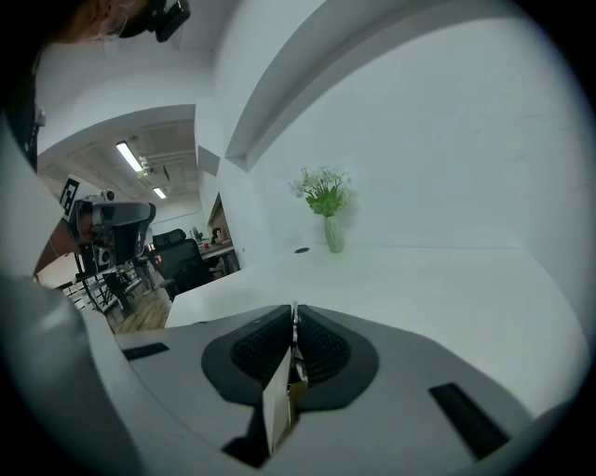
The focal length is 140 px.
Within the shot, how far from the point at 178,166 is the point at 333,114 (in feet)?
14.830

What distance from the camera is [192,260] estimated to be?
1.248 metres

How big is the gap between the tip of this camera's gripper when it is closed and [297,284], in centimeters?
24.8

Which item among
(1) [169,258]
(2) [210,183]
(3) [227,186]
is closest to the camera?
(3) [227,186]

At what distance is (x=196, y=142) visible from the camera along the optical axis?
2.969ft

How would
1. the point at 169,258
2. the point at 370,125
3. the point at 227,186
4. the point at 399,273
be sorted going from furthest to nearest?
the point at 169,258, the point at 227,186, the point at 370,125, the point at 399,273

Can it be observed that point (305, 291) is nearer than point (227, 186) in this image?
Yes

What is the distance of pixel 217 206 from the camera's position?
2397 mm

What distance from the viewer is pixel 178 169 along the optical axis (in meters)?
3.049

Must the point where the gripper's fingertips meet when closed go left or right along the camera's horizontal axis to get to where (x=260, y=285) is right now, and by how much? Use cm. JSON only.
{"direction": "left", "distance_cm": 10.2}

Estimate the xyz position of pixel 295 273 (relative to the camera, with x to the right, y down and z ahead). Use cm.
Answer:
(-0.8, 10.9, 41.0)

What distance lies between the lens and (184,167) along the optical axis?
3.131m

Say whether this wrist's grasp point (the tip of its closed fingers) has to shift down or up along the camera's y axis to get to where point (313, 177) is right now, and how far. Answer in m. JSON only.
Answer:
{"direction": "up", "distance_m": 0.214}

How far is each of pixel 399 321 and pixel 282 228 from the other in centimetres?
75.3

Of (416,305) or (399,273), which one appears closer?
(416,305)

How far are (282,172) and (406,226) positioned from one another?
1.975 feet

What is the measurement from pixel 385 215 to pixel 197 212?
6.653 metres

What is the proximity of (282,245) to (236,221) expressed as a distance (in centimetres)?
42.0

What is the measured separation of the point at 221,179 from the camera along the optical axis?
41.77 inches

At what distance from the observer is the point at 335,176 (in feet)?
1.162

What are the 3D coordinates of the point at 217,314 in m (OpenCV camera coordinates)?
(-0.187, 0.180, 0.275)

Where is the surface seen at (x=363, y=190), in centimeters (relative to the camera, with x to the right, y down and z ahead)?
(20.2, -14.6, 40.2)

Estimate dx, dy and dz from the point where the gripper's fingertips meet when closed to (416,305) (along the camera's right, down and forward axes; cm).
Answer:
(19.5, 5.6, 6.5)

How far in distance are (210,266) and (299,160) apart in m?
3.063

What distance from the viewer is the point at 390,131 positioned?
10.98 inches

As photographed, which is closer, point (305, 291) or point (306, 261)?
point (305, 291)

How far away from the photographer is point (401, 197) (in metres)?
0.322
